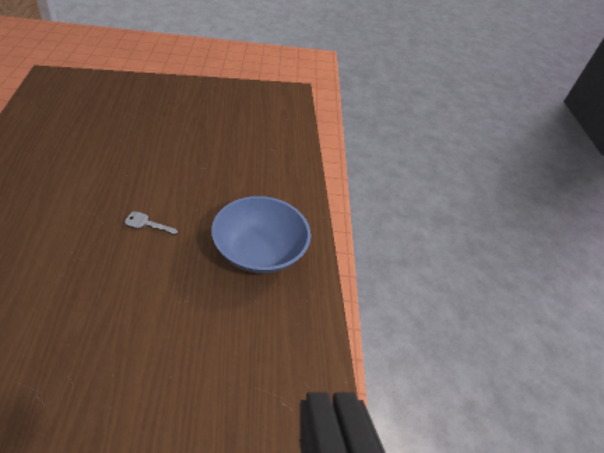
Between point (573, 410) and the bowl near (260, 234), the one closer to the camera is the bowl near (260, 234).
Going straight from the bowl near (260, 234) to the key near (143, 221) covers 11.3 centimeters.
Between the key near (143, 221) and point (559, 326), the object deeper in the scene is point (559, 326).
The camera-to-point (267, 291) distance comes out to 39.1 centimeters.
